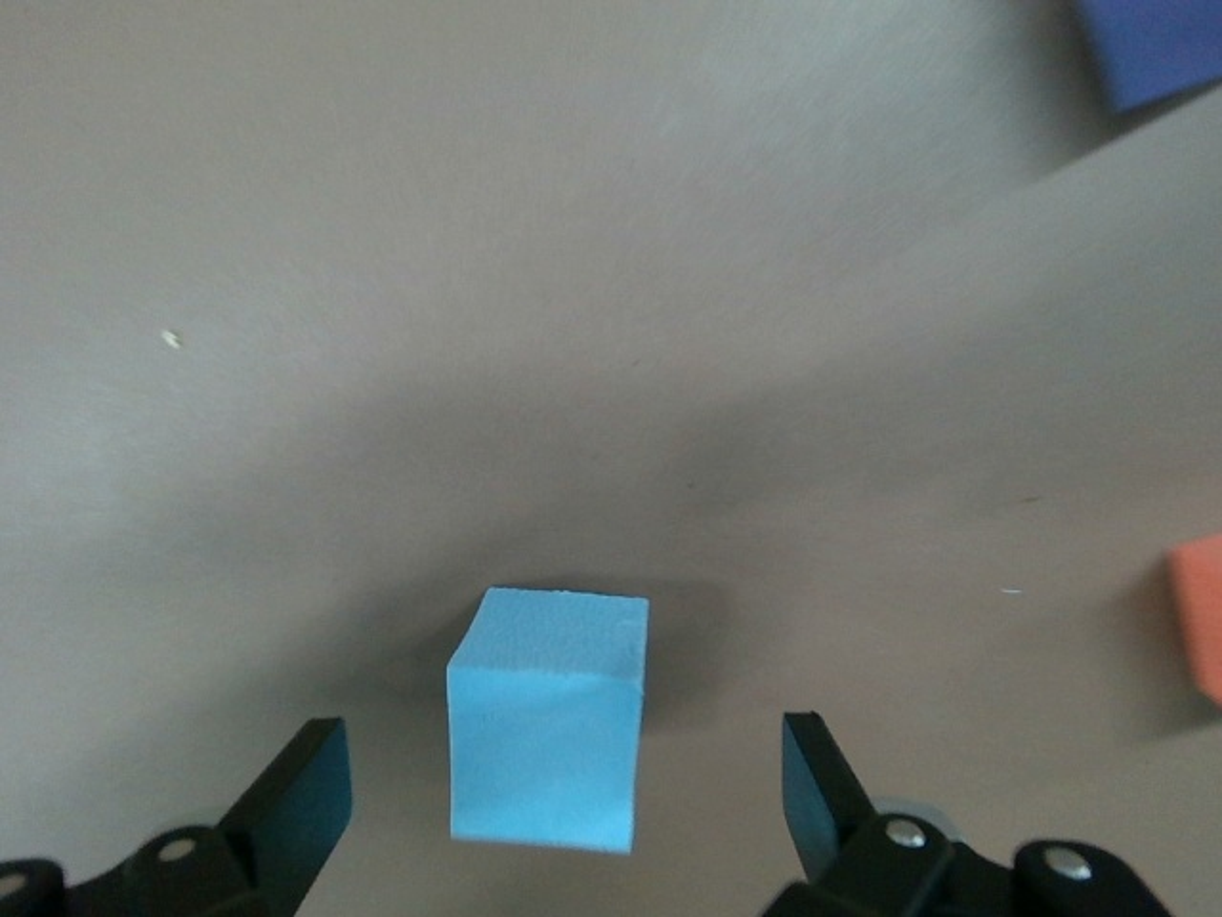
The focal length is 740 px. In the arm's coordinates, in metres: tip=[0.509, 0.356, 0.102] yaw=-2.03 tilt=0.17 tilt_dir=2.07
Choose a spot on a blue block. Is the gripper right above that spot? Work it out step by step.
Blue block: at (548, 719)
Where the gripper would land: (610, 556)
Error right in the image: about -0.011 m
Error up in the image: about -0.021 m
Image right, in the arm's axes = (cos(yaw), sin(yaw)) = (cos(-2.03), sin(-2.03)) = (-0.443, -0.896)
Image up, in the arm's axes = (-sin(yaw), cos(yaw)) = (0.896, -0.443)
Move = error right * image right + error up * image up = -0.011 * (-0.443, -0.896) + (-0.021) * (0.896, -0.443) = (-0.014, 0.019) m
Goal = tip + move = (0.509, 0.356) + (-0.014, 0.019) = (0.495, 0.375) m
Length of the move = sqrt((-0.014)^2 + 0.019^2) = 0.024 m
Lined up (within 0.02 m)? 0.024 >= 0.02, so no
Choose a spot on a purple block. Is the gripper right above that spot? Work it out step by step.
Purple block: at (1154, 42)
Where the gripper would land: (610, 556)
Error right in the image: about 0.150 m
Error up in the image: about 0.155 m
Image right, in the arm's axes = (cos(yaw), sin(yaw)) = (cos(-2.03), sin(-2.03)) = (-0.443, -0.896)
Image up, in the arm's axes = (-sin(yaw), cos(yaw)) = (0.896, -0.443)
Move = error right * image right + error up * image up = 0.150 * (-0.443, -0.896) + 0.155 * (0.896, -0.443) = (0.072, -0.203) m
Goal = tip + move = (0.509, 0.356) + (0.072, -0.203) = (0.581, 0.153) m
Length of the move = sqrt(0.072^2 + (-0.203)^2) = 0.215 m
Lined up (within 0.02 m)? 0.215 >= 0.02, so no
